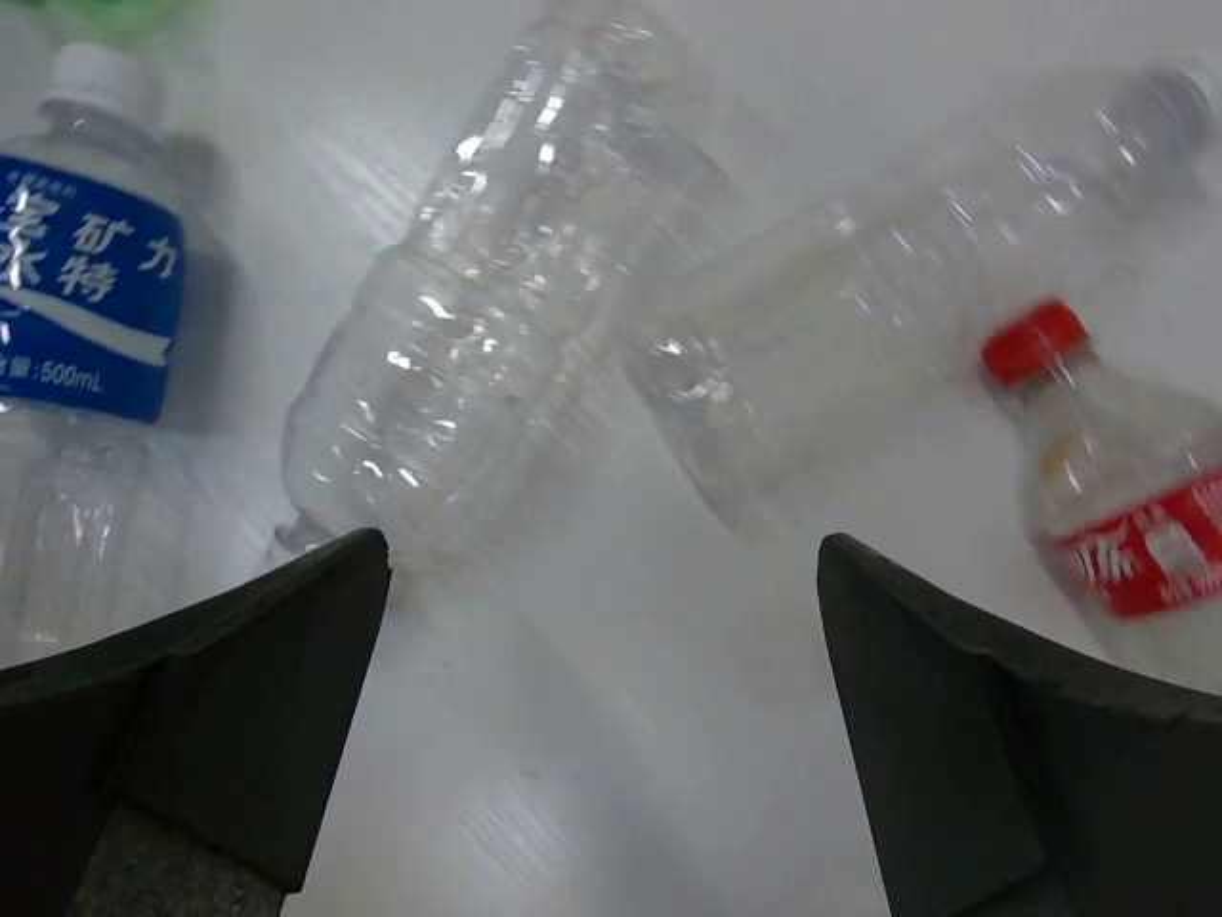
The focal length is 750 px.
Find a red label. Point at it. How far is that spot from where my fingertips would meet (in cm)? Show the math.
Where the fingertips would meet: pixel (598, 549), depth ≈ 14.9 cm
Red label: pixel (1148, 562), depth ≈ 21.2 cm
Ahead = object depth - fingertip depth = 21.2 - 14.9 = 6.3 cm
Right of the fingertips ≈ 15.5 cm
Down from the fingertips ≈ 1.2 cm
Distance = sqrt(ahead^2 + right^2 + down^2) = sqrt(6.3^2 + 15.5^2 + 1.2^2) = 16.8 cm
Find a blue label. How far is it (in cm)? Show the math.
Position in the image: (90, 253)
Edge pixels: (59, 403), (100, 183)
Apparent size = sqrt((100 - 59)^2 + (403 - 183)^2) = 224 px
Physical size ≈ 6.6 cm
Depth = focal length * physical size / apparent size = 750 * 6.6 / 224 = 22.1 cm
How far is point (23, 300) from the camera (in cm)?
20.7
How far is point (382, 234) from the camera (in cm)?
26.9
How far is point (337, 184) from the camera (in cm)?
27.1
